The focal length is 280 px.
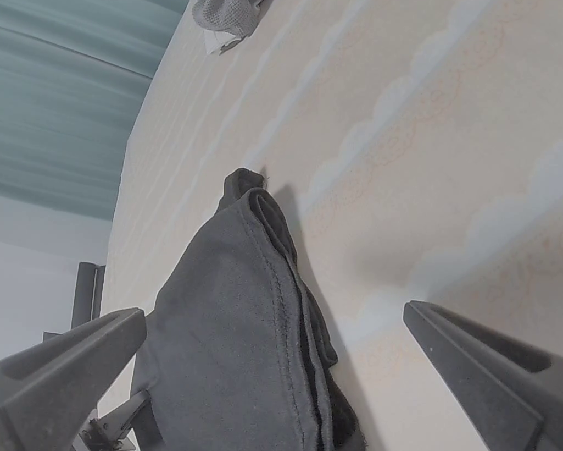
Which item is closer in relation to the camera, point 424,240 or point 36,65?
point 424,240

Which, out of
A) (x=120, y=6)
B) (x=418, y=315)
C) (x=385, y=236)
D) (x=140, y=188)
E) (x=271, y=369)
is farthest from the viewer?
(x=120, y=6)

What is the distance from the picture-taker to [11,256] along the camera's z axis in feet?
6.33

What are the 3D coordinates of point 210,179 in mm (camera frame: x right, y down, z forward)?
(-76, -48, 294)

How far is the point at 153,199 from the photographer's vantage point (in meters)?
0.52

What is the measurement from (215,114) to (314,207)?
8.82 inches

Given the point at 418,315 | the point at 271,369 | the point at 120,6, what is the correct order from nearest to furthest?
the point at 418,315
the point at 271,369
the point at 120,6

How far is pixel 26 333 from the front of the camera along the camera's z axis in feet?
6.22

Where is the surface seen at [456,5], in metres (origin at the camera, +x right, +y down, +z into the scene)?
(0.084, -0.097, 0.095)

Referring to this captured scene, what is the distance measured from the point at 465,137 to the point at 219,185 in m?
0.22

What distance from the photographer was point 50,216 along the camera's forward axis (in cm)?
213.4

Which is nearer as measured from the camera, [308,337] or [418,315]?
[418,315]

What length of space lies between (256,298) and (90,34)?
5.570 ft

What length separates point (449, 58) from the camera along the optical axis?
0.10 meters

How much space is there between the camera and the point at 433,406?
0.09 meters

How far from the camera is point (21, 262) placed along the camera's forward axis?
201.9cm

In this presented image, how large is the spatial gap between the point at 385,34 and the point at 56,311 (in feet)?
9.94

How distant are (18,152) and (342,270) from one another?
98.13 inches

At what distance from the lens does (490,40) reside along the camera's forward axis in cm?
8.5

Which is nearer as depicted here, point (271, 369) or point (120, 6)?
point (271, 369)

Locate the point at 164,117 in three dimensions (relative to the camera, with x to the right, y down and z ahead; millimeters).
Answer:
(-282, -251, 615)

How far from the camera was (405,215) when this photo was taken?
116 mm

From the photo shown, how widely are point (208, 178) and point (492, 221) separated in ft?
0.87
